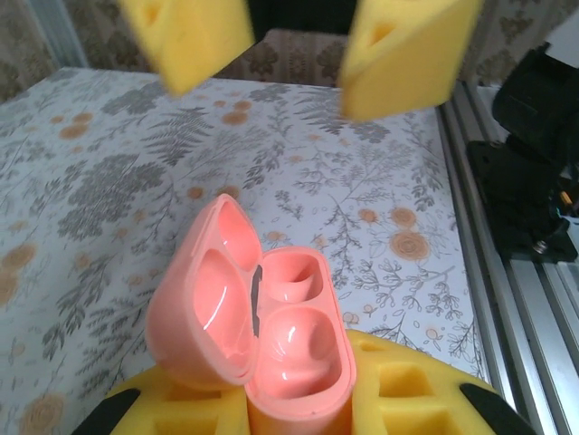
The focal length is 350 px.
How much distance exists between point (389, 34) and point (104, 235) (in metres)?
0.374

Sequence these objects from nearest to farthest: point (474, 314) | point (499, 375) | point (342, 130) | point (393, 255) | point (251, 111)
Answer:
point (499, 375) → point (474, 314) → point (393, 255) → point (342, 130) → point (251, 111)

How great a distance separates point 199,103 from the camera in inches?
22.76

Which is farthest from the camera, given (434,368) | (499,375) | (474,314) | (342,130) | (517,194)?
(342,130)

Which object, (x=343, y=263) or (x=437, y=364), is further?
(x=343, y=263)

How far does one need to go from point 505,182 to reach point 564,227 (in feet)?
0.234

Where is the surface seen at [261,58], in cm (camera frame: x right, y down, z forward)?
(-5.9, -30.0, 66.1)

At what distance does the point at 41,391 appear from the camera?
26.0 centimetres

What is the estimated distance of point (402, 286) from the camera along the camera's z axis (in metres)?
0.323

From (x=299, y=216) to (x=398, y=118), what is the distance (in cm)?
26.3

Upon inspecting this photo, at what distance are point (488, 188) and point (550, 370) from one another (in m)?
0.205

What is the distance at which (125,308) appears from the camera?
30.9 centimetres

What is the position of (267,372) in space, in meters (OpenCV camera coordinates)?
(-0.005, 0.029, 0.066)

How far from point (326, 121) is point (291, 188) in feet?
0.531

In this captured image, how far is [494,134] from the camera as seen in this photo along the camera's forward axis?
0.504 m

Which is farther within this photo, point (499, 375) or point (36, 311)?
point (36, 311)

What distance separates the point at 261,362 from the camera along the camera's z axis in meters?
0.066

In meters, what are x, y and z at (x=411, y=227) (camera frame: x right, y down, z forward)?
(0.127, 0.010, 0.377)

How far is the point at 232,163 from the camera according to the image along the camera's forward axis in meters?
0.460

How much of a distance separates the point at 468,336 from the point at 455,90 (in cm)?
46.7

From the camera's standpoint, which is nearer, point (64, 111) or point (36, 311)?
point (36, 311)

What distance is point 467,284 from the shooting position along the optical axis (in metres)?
0.325

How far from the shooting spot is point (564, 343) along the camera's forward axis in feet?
0.936
